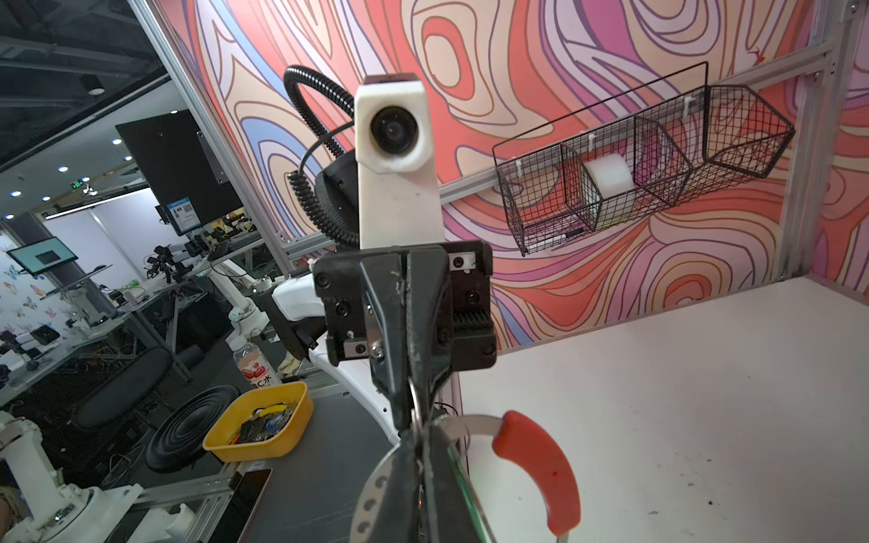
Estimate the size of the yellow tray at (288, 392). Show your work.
True size ≈ 25.6 cm
Edges: (207, 433), (311, 414)
Apparent size = √((311 - 207)² + (433 - 414)²) = 106 px
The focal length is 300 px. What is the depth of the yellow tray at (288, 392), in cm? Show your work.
Depth = focal length × true size / apparent size = 300 × 25.6 / 106 = 72.5 cm
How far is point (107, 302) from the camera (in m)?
2.446
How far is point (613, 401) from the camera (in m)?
0.532
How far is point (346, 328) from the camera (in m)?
0.188
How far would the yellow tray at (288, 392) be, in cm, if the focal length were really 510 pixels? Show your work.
Depth = focal length × true size / apparent size = 510 × 25.6 / 106 = 123.2 cm
